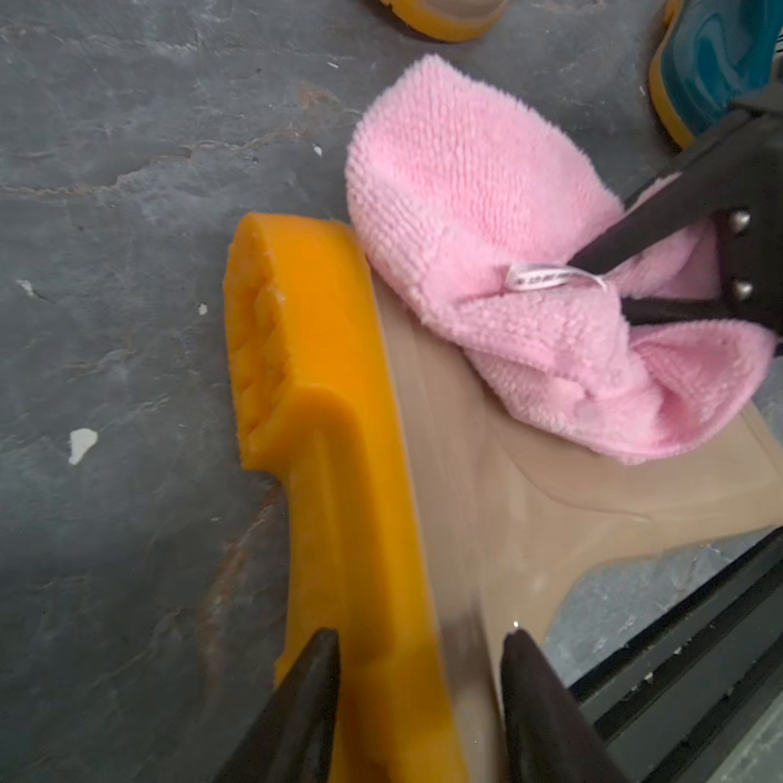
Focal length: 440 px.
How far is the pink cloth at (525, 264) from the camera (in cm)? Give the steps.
Real size ≈ 15.1 cm
Opposite edges: (348, 150), (743, 404)
Apparent size = √((743 - 348)² + (404 - 150)²) = 470 px
Distance from the camera = focal length × real size / apparent size = 440 × 15.1 / 470 = 14.1 cm
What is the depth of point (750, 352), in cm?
14.2
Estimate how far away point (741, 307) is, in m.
0.14
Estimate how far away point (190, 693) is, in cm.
13.0
